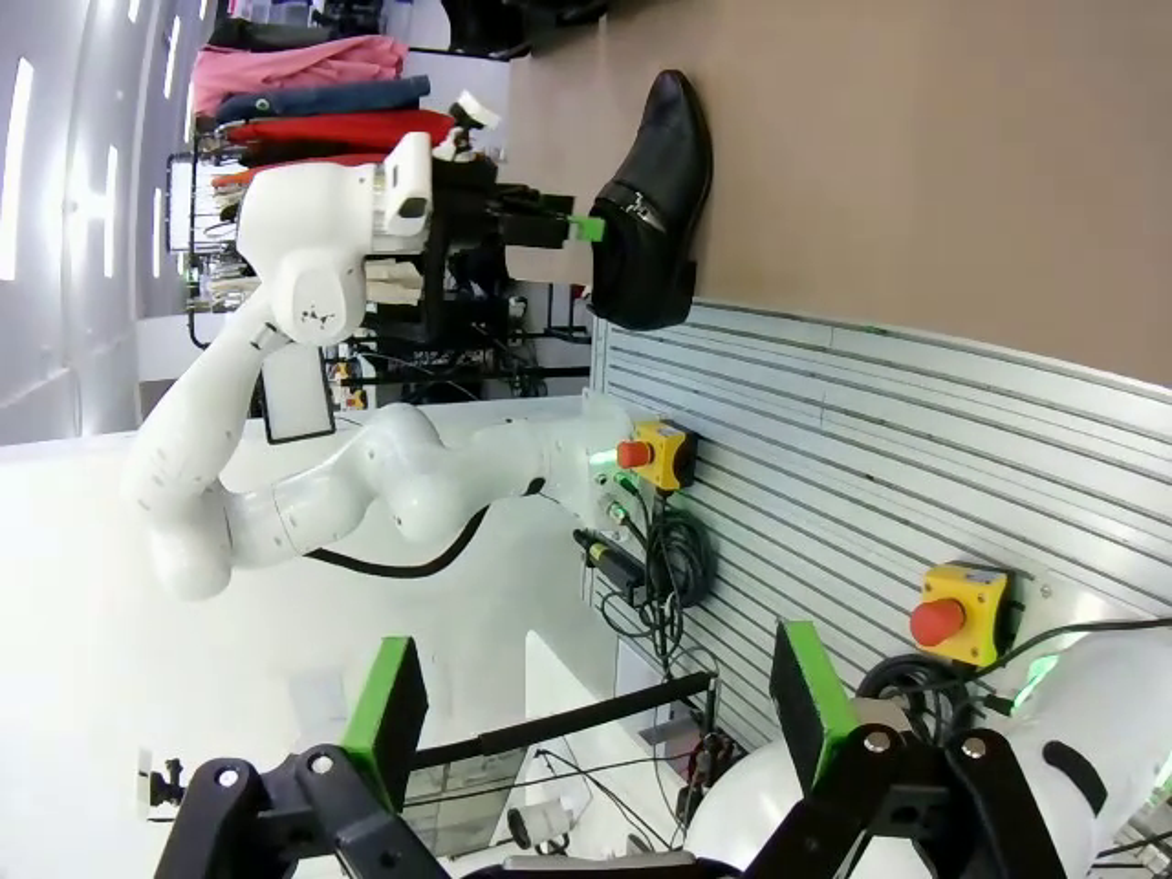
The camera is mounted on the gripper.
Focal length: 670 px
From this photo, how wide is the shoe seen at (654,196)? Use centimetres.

10.4 cm.

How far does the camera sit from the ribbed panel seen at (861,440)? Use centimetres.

66.2 cm.

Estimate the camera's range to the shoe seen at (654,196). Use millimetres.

608 mm.

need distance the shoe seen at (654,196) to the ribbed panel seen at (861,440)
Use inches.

12.9 in.

